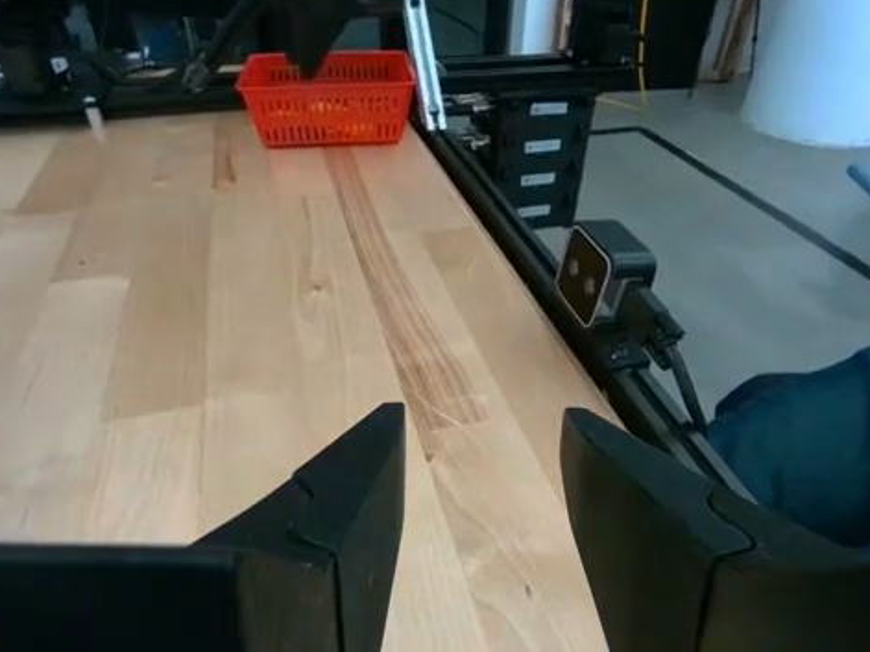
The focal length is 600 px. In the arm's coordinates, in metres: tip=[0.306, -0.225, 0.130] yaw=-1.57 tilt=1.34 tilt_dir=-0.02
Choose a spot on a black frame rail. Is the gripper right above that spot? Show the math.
Black frame rail: pixel (529, 244)
Where the gripper would land: below the picture
Error right in the picture ≈ 0.068 m
Error up in the picture ≈ 0.284 m
Picture right, in the arm's axes = (cos(yaw), sin(yaw)) = (cos(-1.57), sin(-1.57)) = (0.001, -1.000)
Picture up, in the arm's axes = (-sin(yaw), cos(yaw)) = (1.000, 0.001)
Move = error right · picture right + error up · picture up = 0.068 · (0.001, -1.000) + 0.284 · (1.000, 0.001) = (0.284, -0.068) m
Target = tip + move = (0.306, -0.225) + (0.284, -0.068) = (0.590, -0.293) m
Distance to move = √(0.284² + (-0.068)²) = 0.292 m
Lined up (within 0.02 m)? 0.292 ≥ 0.02, so no
